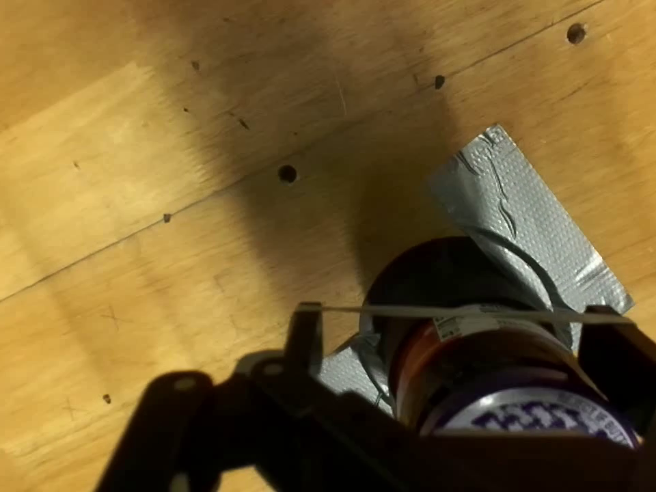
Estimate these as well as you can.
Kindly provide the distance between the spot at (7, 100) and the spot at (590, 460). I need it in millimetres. 301 mm
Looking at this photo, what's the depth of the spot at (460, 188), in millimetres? 258 mm
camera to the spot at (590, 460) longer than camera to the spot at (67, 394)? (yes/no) no
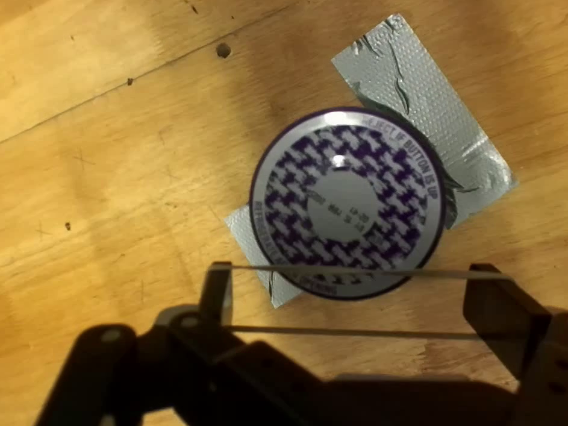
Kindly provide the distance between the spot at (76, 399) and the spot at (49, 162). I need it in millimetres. 276 mm
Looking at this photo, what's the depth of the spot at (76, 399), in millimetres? 85 mm
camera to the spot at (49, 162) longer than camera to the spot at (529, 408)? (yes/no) yes
